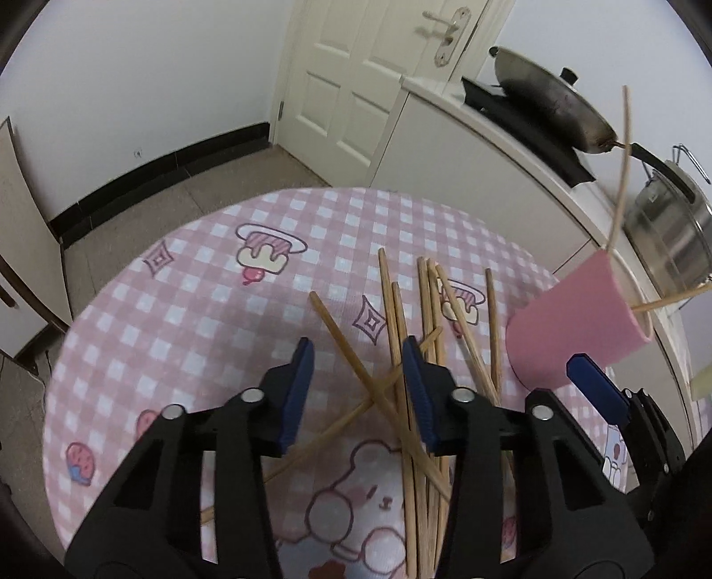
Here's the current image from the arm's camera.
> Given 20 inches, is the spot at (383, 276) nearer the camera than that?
yes
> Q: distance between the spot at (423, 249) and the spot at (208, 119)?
55.7 inches
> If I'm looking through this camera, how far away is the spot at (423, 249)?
9.1 inches
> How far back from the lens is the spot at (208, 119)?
42.9 inches
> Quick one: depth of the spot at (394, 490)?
4.6 inches
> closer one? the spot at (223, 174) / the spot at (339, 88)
the spot at (339, 88)
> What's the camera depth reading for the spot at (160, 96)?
30.8 inches
